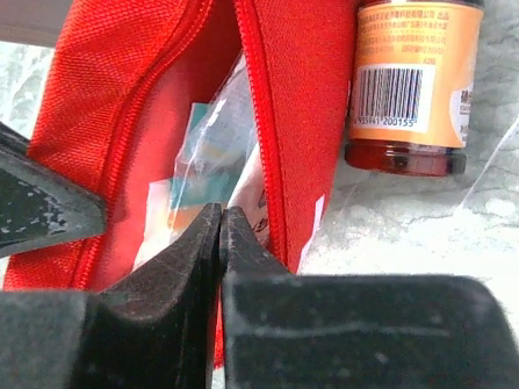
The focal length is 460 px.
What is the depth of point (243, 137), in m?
0.153
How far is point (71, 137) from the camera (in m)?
0.140
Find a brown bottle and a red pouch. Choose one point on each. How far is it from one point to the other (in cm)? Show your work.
Brown bottle: pixel (422, 11), depth ≈ 15.4 cm
Red pouch: pixel (171, 0), depth ≈ 11.1 cm
Offset in the image plane ≈ 7.9 cm
Depth offset = 15.4 − 11.1 = 4.3 cm
Total distance = √(offset in the image plane² + depth offset²) = √(7.9² + 4.3²) = 9.0 cm
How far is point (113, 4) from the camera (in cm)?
11.1
